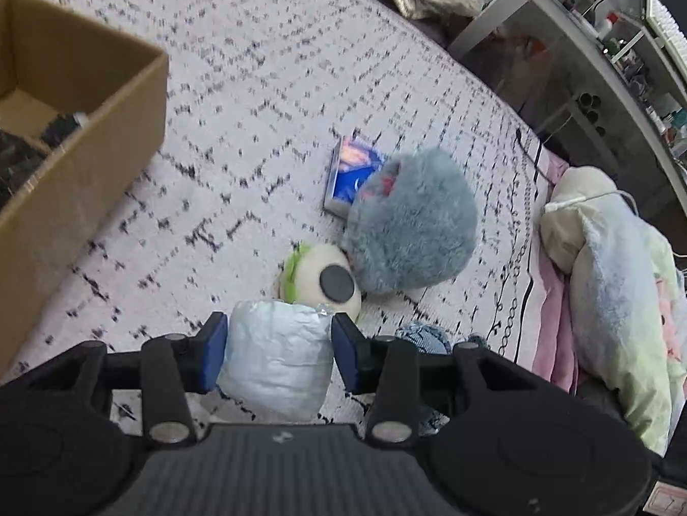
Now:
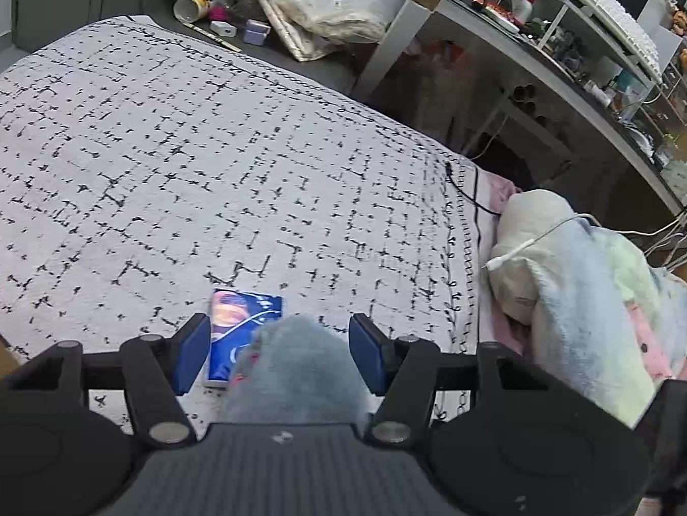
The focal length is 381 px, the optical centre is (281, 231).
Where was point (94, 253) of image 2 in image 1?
[235, 87]
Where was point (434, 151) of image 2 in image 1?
[509, 116]
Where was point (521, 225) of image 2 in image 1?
[575, 188]
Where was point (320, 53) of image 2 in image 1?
[420, 15]
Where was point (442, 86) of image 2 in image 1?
[518, 74]
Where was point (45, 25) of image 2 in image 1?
out of view
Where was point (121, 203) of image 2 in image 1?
[260, 61]
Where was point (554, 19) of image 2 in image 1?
[630, 41]
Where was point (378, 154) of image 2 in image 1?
[466, 98]
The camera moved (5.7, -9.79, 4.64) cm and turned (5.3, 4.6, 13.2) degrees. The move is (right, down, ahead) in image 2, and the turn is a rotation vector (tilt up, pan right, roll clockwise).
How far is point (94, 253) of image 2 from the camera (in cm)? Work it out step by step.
Match in image 1: (235, 87)
Lens distortion: too large to triangulate
Depth ≈ 27.2 cm
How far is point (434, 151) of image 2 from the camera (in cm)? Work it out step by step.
Match in image 1: (509, 116)
Lens distortion: too large to triangulate
Depth ≈ 52.7 cm
